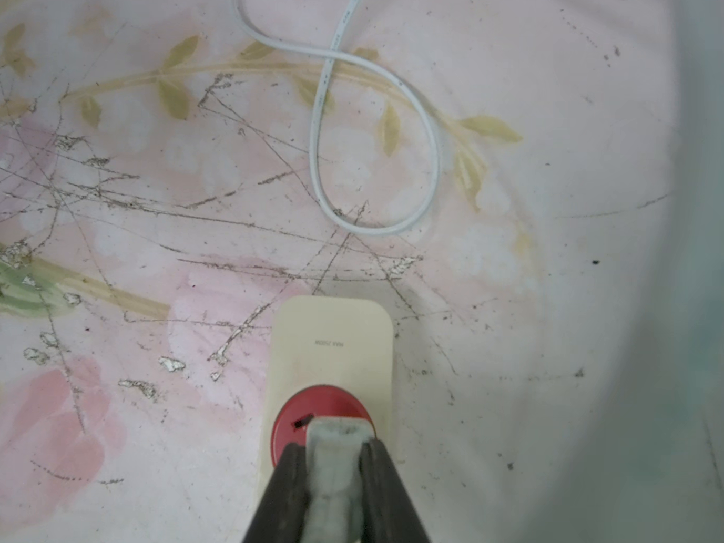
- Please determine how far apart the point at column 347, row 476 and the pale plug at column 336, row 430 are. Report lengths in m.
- Close to 0.020 m.
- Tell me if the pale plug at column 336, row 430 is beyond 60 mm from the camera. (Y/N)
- Y
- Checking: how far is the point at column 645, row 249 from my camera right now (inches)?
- Its depth is about 6.4 in.
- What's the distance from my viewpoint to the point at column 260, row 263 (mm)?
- Close to 166 mm.
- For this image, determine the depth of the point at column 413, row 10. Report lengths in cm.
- Somewhere near 18.8 cm.
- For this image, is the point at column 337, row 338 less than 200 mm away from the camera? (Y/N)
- Y
